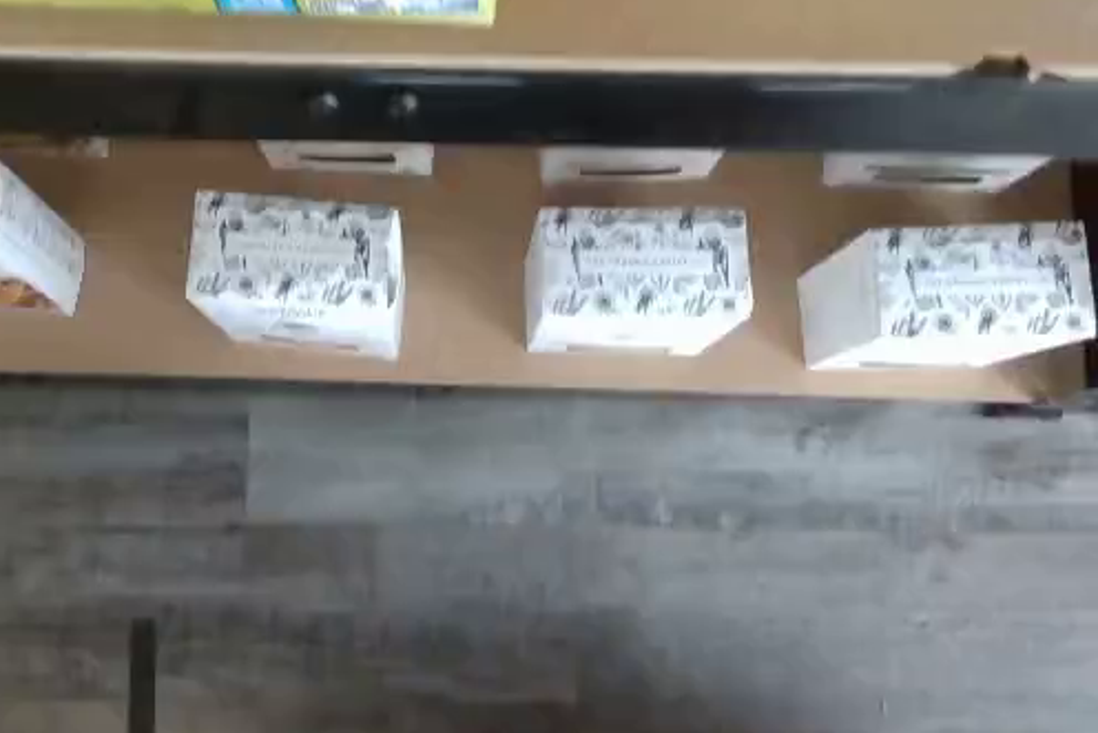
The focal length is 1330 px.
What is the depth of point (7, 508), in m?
1.008
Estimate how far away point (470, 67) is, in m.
0.322
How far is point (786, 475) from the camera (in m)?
0.990
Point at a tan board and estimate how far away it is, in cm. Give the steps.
Pixel: (136, 326)
Opposite edges: (381, 379), (386, 180)
Size in the image = √((386 − 381)² + (379 − 180)²) = 199 px
Physical size ≈ 14.6 cm
Distance from the camera = focal length × physical size ÷ size in the image = 1330 × 14.6 ÷ 199 = 97.6 cm
